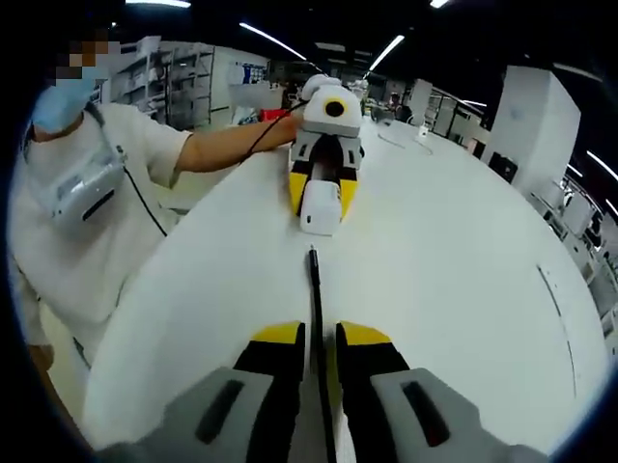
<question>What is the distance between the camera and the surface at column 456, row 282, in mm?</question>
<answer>173 mm</answer>
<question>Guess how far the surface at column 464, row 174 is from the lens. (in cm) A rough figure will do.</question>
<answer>55 cm</answer>
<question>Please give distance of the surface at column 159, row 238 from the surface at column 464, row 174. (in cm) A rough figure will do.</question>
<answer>83 cm</answer>
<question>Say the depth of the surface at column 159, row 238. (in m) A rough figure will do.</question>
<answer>0.25 m</answer>
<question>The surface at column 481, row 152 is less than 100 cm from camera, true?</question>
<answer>no</answer>
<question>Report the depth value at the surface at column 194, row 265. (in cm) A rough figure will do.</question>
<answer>14 cm</answer>
